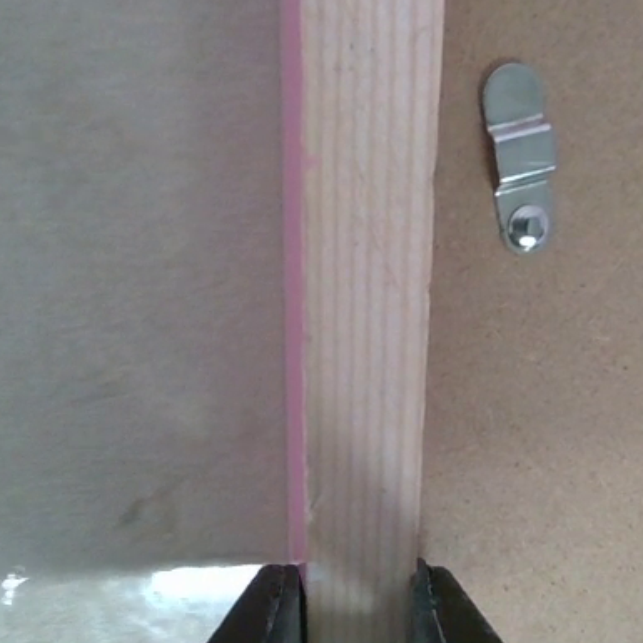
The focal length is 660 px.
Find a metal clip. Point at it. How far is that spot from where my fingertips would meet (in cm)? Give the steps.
Where the fingertips would meet: at (356, 603), depth ≈ 9.5 cm
Metal clip: at (518, 127), depth ≈ 9.2 cm
Forward = object depth - fingertip depth = 9.2 - 9.5 = -0.3 cm
Right of the fingertips ≈ 2.3 cm
Down from the fingertips ≈ -6.8 cm
Straight-line distance = sqrt(forward^2 + right^2 + down^2) = sqrt((-0.3)^2 + 2.3^2 + (-6.8)^2) = 7.2 cm
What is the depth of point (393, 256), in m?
0.074
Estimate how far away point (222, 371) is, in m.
0.094
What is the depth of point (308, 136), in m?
0.070
